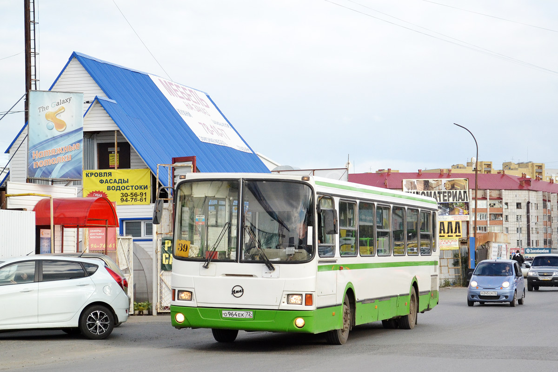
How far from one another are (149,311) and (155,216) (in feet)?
33.1

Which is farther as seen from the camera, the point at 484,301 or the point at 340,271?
the point at 484,301

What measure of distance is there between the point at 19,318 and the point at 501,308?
54.6ft

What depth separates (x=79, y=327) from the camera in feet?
46.4

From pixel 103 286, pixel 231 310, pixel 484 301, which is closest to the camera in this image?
pixel 231 310

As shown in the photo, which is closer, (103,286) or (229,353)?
(229,353)

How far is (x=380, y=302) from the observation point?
1492cm

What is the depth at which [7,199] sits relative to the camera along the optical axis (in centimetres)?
2200

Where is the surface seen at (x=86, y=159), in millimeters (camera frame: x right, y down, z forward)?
(-8023, -1096, 30656)

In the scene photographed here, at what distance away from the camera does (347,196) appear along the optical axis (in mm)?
13422

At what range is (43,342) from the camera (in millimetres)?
13914

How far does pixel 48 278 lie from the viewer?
13961mm

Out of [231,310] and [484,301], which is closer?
[231,310]

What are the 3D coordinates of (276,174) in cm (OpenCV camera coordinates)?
(-4, -19, 1214)

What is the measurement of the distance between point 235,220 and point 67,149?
43.2ft

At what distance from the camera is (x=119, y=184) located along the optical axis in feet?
94.2

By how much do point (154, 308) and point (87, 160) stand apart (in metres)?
11.3

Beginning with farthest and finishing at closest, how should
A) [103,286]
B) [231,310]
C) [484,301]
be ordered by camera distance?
[484,301] > [103,286] > [231,310]

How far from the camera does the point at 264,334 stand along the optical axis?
1573cm

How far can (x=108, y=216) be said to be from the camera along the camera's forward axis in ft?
72.9

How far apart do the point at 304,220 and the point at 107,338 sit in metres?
5.32

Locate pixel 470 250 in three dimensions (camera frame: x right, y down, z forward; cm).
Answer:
(1110, 374, 4262)

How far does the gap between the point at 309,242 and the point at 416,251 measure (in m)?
6.10
